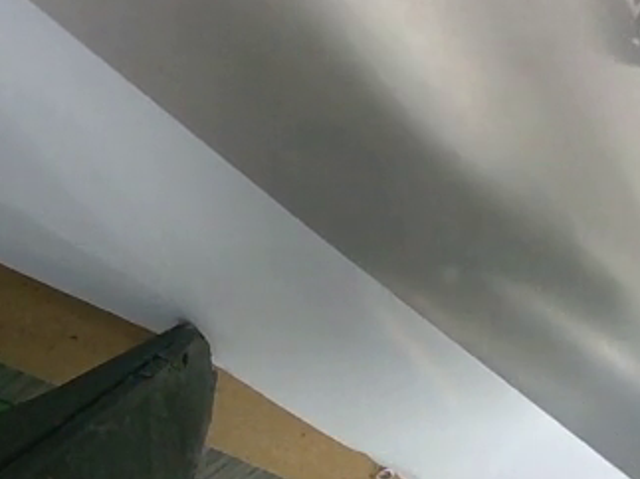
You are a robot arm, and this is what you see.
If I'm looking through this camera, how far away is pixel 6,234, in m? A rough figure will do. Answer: 0.14 metres
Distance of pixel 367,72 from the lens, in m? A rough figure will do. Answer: 0.14 metres
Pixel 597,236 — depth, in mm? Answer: 165 millimetres
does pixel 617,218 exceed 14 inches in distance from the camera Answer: No
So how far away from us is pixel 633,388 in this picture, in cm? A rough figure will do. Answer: 19 centimetres
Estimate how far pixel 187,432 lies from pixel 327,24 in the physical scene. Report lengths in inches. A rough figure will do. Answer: 3 inches
